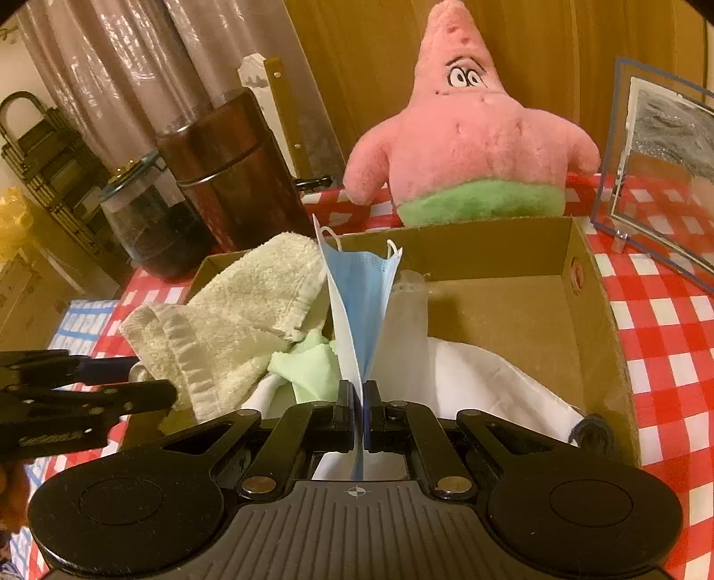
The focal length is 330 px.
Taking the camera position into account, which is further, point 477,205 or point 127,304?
point 127,304

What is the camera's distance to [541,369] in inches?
8.26

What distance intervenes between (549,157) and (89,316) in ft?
4.747

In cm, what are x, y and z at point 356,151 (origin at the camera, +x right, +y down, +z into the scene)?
(0.0, -13.9, 27.1)

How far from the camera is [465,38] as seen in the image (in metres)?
0.213

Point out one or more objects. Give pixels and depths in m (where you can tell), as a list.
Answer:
- folded blue face mask [362,308]
- pink plush star [464,147]: 0.208 m
- box [594,321]: 0.176 m
- towel [232,321]: 0.223 m

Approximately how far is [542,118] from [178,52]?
142.5 cm

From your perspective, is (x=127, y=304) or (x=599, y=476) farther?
(x=127, y=304)

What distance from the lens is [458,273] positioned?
0.271 meters

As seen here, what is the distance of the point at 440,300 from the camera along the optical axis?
27.1 cm

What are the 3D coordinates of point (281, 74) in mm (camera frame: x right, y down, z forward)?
(-184, -572, 653)

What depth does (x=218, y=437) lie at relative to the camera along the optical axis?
0.254 feet

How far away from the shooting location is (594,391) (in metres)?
0.167

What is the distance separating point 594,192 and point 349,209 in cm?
29.5

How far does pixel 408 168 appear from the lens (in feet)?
0.800

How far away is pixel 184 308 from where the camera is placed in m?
0.220

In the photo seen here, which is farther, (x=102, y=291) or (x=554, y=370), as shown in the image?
(x=102, y=291)

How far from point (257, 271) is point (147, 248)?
8.75 inches
